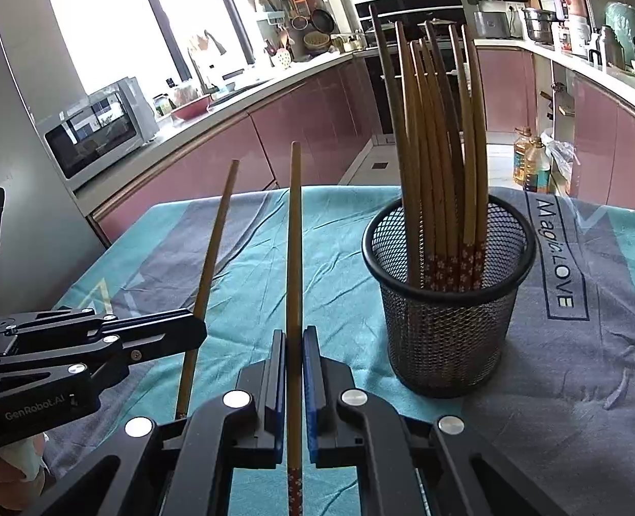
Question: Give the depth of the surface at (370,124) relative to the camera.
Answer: Roughly 231 cm from the viewpoint.

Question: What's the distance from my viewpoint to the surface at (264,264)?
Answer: Roughly 33 cm from the viewpoint.

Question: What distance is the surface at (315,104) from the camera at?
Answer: Somewhere near 157 cm.

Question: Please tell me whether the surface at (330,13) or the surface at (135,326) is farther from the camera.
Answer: The surface at (330,13), I'd say.

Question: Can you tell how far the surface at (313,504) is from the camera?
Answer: That's 14 cm.

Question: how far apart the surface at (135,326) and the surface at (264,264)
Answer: I get 20 cm.

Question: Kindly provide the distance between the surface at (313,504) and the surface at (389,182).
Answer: Roughly 192 cm.

